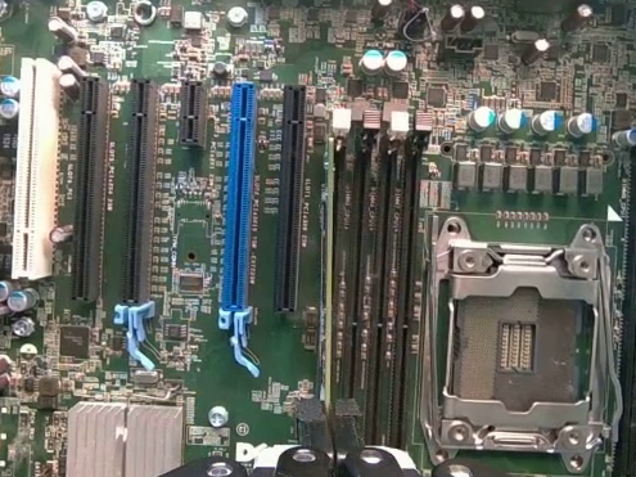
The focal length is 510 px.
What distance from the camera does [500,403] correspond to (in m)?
0.211

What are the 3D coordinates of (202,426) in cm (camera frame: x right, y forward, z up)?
(-4.9, 21.3, -7.9)

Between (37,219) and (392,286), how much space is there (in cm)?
14.5

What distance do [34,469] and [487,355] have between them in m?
0.196

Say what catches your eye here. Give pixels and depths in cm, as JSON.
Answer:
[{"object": "empty socket", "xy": [523, 340], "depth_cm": 21.2}, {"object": "green board", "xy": [190, 225], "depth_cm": 20.9}]

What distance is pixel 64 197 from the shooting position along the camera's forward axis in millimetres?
207

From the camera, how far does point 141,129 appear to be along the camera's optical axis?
0.655ft

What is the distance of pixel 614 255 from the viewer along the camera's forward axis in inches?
8.44

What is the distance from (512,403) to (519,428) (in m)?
0.011

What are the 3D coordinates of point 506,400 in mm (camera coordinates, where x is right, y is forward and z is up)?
(78, 213, -67)

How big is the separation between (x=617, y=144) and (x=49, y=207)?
23.6 cm

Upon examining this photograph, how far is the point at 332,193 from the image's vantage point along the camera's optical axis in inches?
8.11

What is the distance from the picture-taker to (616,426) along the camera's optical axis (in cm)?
21.3

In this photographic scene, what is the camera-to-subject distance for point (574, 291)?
8.14 inches

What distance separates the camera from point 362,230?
21.0cm
